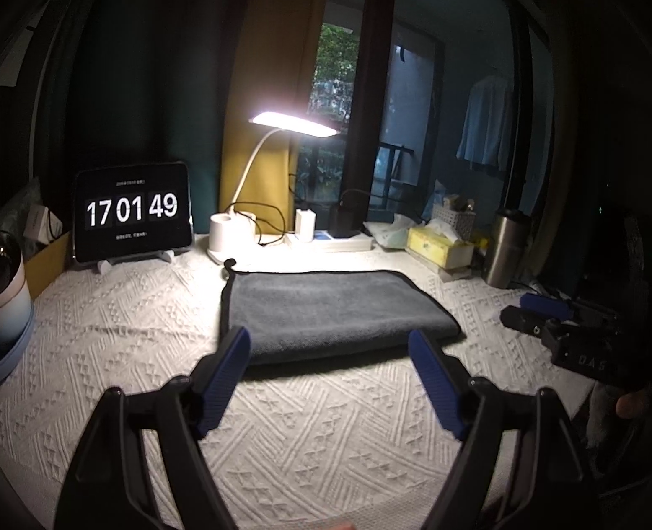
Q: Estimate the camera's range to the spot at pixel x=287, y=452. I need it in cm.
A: About 15.6 centimetres from the camera.
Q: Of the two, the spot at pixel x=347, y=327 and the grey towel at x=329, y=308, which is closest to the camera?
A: The nearer one is the spot at pixel x=347, y=327.
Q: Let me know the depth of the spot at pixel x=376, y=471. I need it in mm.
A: Close to 145 millimetres.
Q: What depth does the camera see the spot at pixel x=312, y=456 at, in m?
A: Its depth is about 0.155 metres.
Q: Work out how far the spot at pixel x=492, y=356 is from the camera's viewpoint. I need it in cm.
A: Somewhere near 27.2 centimetres.
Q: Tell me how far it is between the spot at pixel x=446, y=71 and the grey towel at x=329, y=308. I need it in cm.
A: Best guess: 255.5 centimetres.
